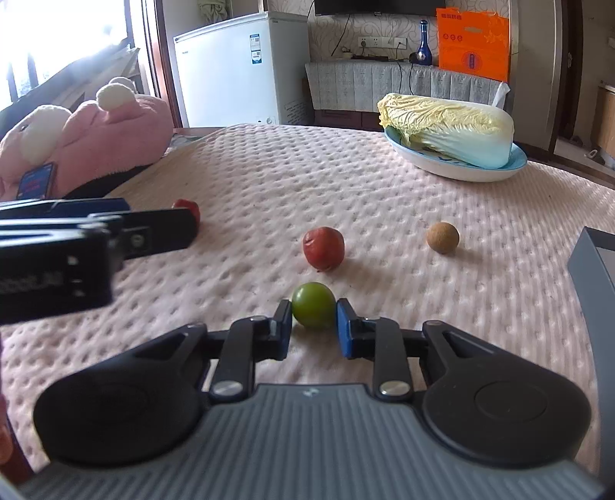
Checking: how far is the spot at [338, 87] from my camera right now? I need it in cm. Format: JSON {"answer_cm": 159.1}
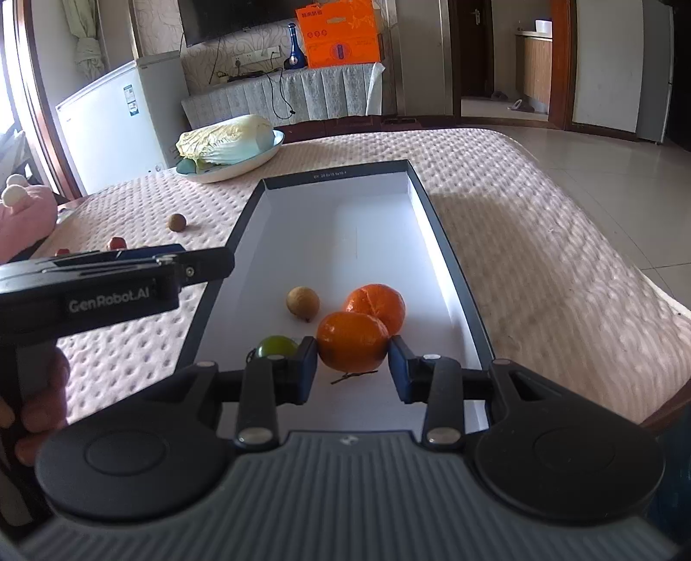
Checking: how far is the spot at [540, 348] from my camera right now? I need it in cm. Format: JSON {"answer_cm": 18.2}
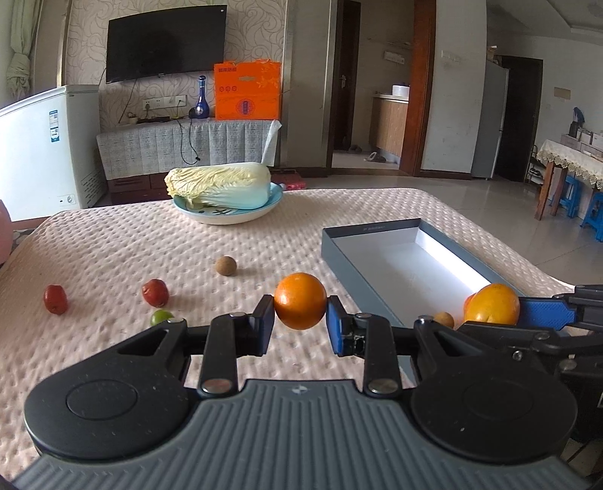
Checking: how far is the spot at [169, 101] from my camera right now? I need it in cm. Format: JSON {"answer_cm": 177.3}
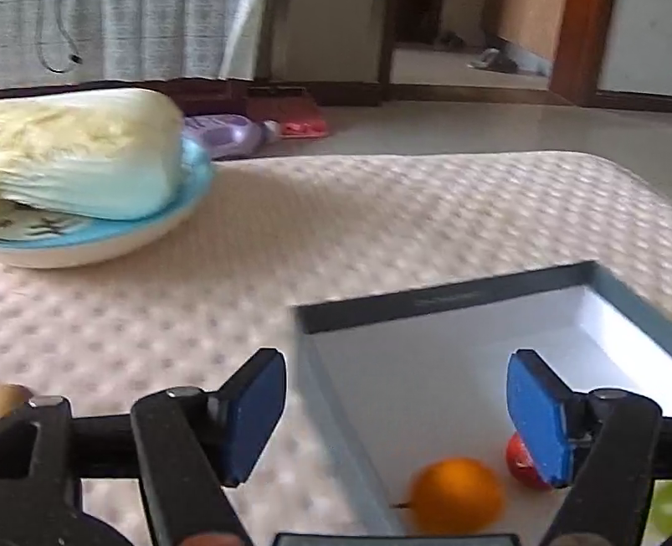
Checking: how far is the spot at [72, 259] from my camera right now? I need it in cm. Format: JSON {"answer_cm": 33.9}
